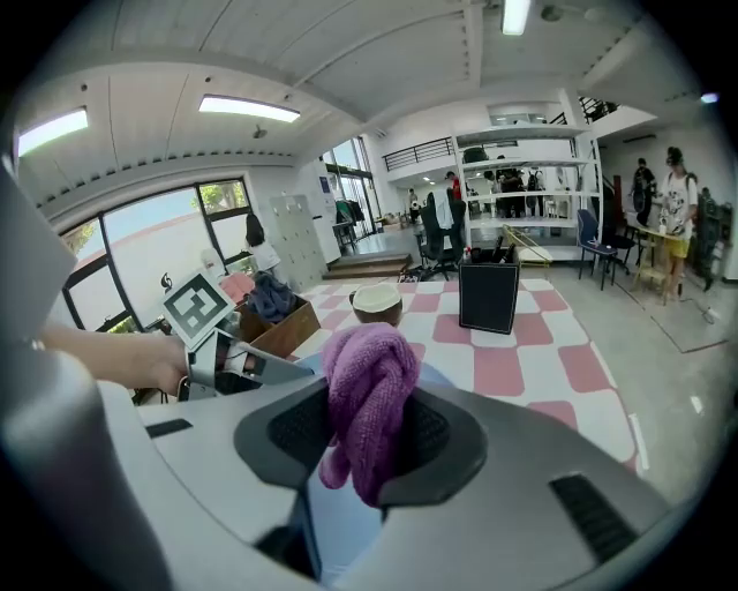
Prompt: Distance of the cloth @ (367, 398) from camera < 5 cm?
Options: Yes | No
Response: No

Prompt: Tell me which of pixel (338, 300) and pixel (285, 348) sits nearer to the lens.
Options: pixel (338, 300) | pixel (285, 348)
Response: pixel (285, 348)

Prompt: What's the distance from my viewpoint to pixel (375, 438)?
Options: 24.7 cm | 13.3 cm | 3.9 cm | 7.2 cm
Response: 7.2 cm

